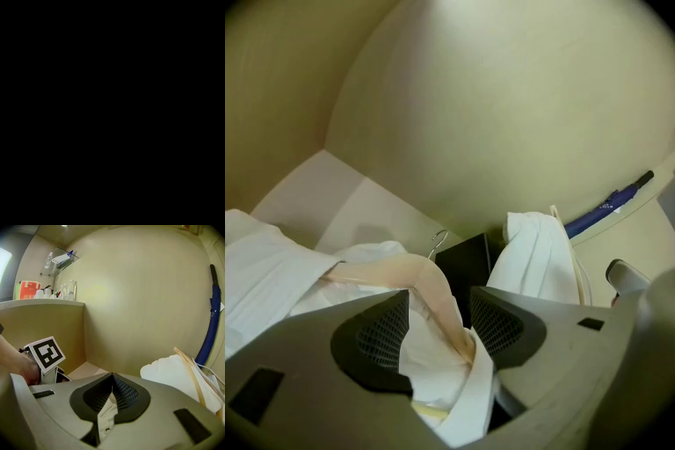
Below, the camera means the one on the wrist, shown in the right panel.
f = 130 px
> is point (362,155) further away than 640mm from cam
No.
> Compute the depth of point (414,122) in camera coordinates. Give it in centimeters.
Approximately 25.9cm.
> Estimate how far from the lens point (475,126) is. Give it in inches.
Approximately 10.5in.
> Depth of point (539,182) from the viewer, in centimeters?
Approximately 36.9cm.
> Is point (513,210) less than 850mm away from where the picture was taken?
Yes.
